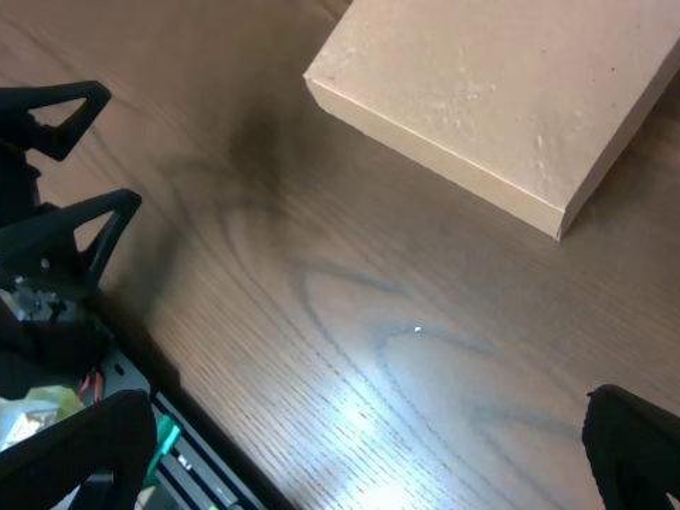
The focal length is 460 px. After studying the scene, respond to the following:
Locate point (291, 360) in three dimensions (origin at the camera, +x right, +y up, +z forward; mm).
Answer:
(-43, -94, 411)

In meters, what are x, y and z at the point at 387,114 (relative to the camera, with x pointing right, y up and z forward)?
(0.030, 0.089, 0.289)

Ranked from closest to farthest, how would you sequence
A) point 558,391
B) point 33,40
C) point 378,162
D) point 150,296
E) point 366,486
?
point 558,391 → point 366,486 → point 378,162 → point 150,296 → point 33,40

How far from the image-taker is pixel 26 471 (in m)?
0.065

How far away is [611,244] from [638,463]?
0.943ft

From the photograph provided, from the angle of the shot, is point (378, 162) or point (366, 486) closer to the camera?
point (366, 486)

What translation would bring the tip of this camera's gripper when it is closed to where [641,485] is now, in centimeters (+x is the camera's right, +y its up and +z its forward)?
(4.7, -0.5, -2.0)

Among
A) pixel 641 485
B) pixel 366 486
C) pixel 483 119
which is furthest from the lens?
pixel 366 486

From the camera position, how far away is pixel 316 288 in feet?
1.351

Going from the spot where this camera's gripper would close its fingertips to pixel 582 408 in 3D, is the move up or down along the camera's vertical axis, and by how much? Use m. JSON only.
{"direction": "down", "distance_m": 0.073}

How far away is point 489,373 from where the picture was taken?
34.0 cm

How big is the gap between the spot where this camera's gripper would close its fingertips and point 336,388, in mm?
304

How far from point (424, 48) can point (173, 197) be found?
1.059 feet

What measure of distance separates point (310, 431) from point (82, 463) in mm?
338

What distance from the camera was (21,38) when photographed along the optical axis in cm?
67.3

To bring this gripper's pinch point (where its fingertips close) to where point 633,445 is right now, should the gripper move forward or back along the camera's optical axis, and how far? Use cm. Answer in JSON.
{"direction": "back", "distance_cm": 2.0}

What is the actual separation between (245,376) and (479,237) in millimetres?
243

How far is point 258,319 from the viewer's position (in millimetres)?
432

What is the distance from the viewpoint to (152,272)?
19.57 inches

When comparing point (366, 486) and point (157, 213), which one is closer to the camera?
point (366, 486)

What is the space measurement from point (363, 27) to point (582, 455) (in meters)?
0.329

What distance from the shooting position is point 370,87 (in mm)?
298

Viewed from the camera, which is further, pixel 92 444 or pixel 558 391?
pixel 558 391

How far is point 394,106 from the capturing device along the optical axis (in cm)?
28.8

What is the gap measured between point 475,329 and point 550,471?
0.109 meters

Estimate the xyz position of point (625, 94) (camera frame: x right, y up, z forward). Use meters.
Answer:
(0.152, 0.086, 0.235)

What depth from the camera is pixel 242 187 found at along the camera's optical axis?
0.465m
